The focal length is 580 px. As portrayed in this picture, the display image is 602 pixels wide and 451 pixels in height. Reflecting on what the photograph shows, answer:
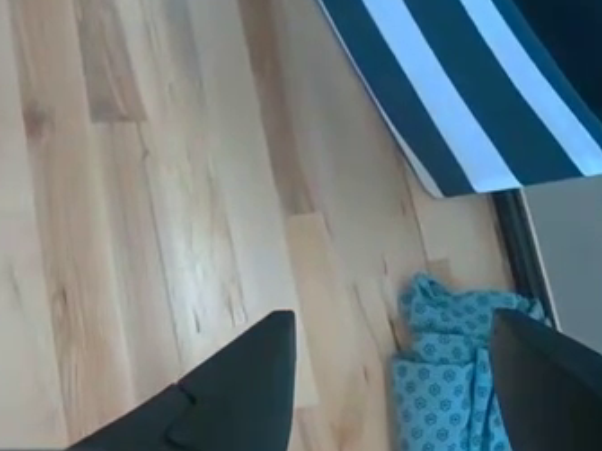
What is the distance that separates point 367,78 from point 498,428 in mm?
312

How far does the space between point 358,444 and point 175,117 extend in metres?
0.292

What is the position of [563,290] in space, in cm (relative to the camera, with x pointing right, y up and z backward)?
(84.1, -20.7, -181.7)

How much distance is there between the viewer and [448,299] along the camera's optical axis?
492 millimetres

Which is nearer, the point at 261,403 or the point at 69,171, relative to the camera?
the point at 261,403

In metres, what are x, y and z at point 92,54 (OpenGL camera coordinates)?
(-0.154, 0.127, -0.448)

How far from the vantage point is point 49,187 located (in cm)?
41.3

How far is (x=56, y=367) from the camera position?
1.273 ft

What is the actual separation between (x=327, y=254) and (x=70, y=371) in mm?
209

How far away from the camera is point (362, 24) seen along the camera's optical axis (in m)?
0.452

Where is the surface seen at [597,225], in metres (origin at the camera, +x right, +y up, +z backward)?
(1.032, 0.000, -1.966)

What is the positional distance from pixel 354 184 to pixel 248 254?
11.7 centimetres

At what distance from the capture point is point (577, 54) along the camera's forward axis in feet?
1.816

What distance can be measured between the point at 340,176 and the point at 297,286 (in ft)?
0.345

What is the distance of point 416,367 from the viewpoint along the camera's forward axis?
45.5 centimetres

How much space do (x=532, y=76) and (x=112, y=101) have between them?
11.77 inches

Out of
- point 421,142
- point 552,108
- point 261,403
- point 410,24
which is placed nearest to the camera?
point 261,403

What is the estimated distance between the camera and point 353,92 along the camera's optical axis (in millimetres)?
533

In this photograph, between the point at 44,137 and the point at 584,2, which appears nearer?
the point at 44,137

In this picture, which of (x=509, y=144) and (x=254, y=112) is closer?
(x=509, y=144)

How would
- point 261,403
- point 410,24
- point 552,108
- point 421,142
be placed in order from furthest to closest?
point 421,142 > point 410,24 > point 552,108 > point 261,403

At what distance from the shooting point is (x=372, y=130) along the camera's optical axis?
1.745 ft

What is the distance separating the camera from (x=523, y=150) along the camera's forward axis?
0.351 m
